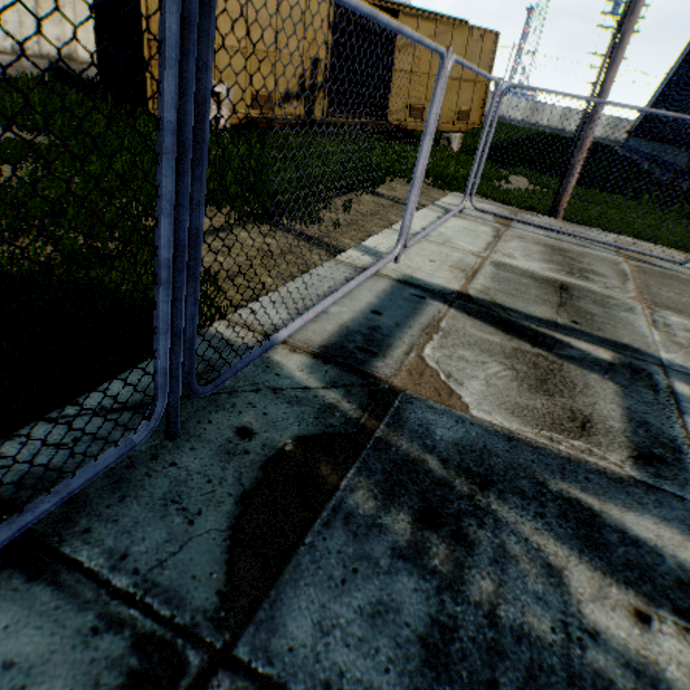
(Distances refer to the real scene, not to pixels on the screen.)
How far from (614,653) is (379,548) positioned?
98 centimetres

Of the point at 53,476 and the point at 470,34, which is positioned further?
the point at 470,34

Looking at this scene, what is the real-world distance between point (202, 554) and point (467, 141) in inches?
925

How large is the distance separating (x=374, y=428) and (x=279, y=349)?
3.21ft

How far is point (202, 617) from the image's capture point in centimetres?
181

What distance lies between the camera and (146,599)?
1831mm

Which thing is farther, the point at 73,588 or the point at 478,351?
the point at 478,351

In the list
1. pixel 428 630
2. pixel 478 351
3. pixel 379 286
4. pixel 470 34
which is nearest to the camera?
pixel 428 630

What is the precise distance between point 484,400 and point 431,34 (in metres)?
16.0

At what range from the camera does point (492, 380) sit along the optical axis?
371cm

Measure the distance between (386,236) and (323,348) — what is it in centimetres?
338

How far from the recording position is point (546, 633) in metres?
2.01

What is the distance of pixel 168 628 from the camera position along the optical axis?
176cm

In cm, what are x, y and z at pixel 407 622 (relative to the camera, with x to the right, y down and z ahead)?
(24, 105, 194)

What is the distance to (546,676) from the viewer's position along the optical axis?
187 centimetres

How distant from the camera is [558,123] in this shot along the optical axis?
69193 millimetres

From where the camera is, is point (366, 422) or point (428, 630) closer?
point (428, 630)

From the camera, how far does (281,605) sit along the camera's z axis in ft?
6.25

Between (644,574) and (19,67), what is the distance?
58.1 feet

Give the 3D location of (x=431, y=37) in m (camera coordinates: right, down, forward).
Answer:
(2.79, -9.89, 15.54)

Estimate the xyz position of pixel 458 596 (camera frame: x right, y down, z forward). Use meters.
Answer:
(0.46, 1.02, 2.08)

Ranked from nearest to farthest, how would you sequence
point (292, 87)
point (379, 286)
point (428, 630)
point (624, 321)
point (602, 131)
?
point (428, 630) → point (379, 286) → point (624, 321) → point (292, 87) → point (602, 131)

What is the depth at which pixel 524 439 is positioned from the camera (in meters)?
3.13
